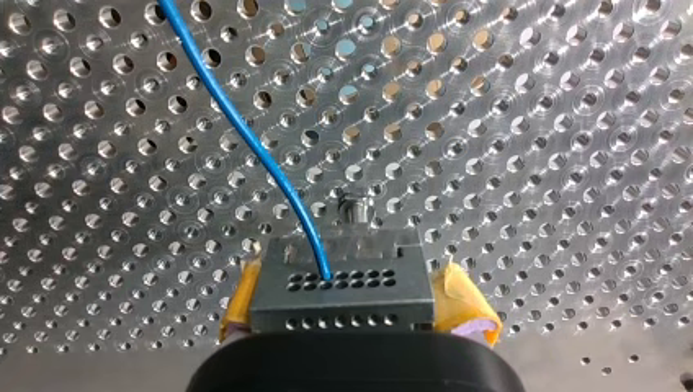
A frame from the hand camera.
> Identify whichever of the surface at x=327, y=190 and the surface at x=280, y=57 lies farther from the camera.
surface at x=327, y=190
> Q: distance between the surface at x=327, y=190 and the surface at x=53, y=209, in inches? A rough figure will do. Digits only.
6
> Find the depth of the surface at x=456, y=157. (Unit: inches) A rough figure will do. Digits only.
10
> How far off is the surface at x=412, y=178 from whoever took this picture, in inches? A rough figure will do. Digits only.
10
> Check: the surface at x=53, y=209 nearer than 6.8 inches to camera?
No
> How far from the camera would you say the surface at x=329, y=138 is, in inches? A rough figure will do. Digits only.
9
